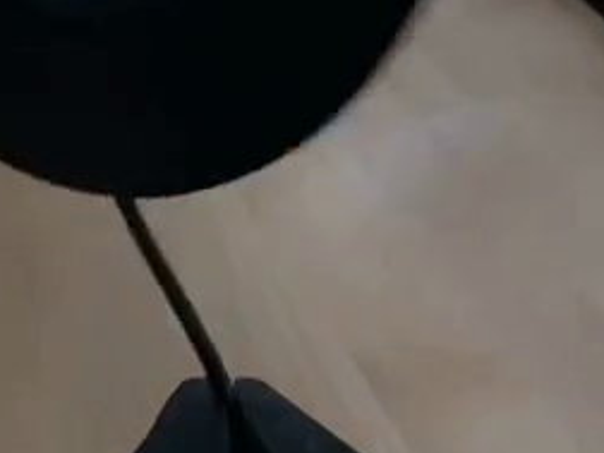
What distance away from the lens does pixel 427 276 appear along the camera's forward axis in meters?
0.238

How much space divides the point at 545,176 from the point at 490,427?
4.22 inches

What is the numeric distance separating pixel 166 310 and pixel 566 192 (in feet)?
0.495

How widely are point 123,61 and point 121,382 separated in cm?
11.5

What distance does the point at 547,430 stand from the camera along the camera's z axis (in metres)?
0.216

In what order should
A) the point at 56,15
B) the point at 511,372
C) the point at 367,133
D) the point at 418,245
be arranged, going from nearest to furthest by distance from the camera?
the point at 56,15, the point at 511,372, the point at 418,245, the point at 367,133

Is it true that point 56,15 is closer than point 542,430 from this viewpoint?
Yes

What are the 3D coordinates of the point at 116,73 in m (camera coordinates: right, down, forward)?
(-0.021, -0.017, 0.086)

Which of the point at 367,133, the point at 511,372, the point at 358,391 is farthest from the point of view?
the point at 367,133

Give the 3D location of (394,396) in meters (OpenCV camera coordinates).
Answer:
(0.023, 0.044, 0.207)

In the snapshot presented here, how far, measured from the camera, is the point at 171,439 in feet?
0.266

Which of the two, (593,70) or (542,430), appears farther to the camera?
(593,70)

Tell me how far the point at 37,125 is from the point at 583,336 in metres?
0.194

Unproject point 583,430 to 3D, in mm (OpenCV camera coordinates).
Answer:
(73, 54, 219)

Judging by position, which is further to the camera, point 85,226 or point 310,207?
point 310,207

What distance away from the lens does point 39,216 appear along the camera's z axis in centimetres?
20.7

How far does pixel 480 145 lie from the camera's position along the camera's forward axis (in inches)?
11.26

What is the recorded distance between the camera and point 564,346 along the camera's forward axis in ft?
0.777

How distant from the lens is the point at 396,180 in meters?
0.261

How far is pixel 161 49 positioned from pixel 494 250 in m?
0.186

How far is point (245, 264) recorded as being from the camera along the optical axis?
0.219 m

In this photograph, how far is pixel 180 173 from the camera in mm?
89
